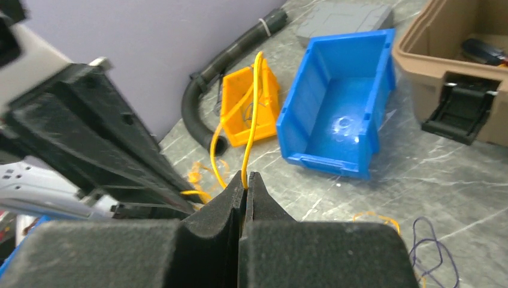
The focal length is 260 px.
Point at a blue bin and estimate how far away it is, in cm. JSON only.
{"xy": [330, 119], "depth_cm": 53.2}
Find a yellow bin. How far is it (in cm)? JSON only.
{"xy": [237, 81], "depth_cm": 64.9}
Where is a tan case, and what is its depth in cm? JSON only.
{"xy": [452, 20], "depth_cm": 37.9}
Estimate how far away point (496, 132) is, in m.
0.344
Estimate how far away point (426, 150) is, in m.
0.420
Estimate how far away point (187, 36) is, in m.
0.740
